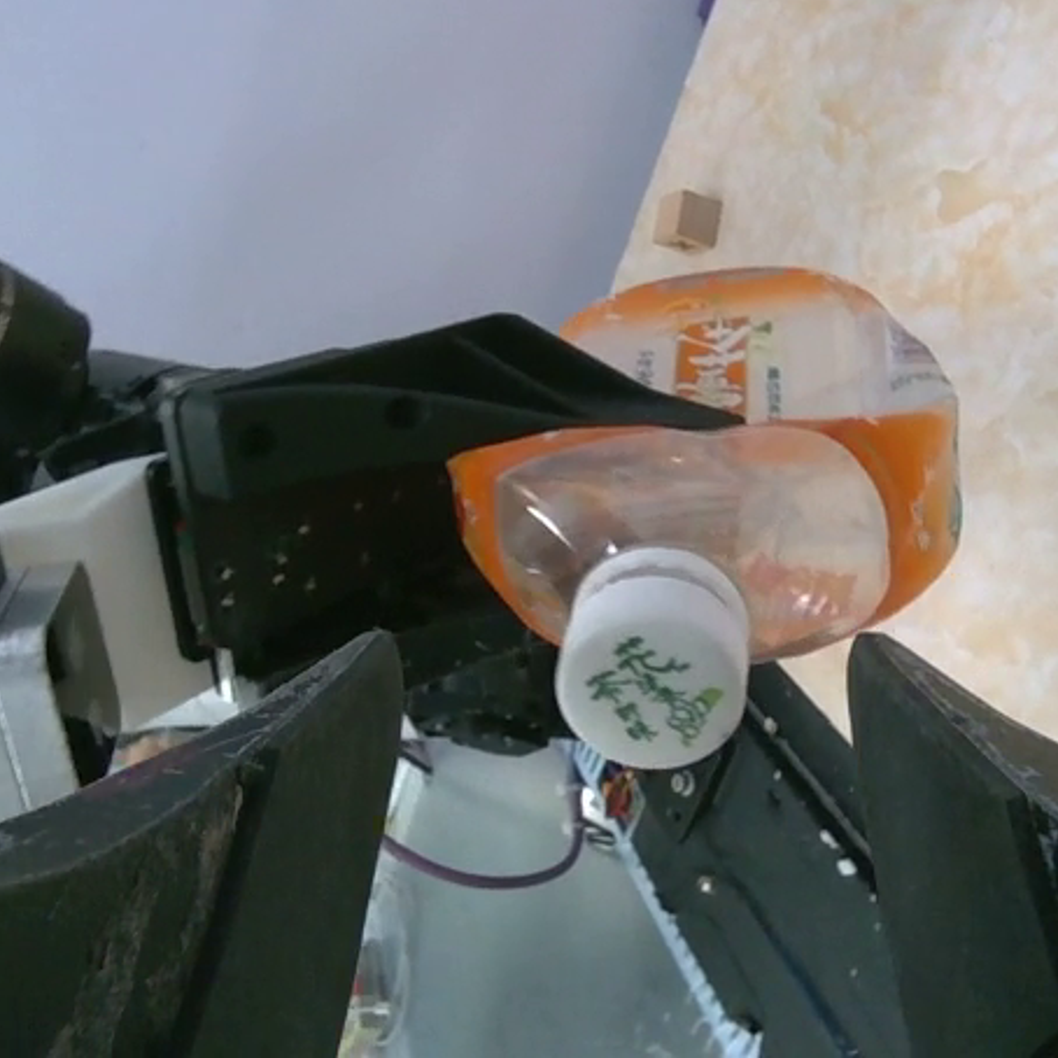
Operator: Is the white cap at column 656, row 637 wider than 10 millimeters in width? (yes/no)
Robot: yes
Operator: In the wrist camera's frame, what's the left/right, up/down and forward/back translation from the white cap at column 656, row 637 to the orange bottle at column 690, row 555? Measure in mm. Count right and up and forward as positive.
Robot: [6, 11, 19]
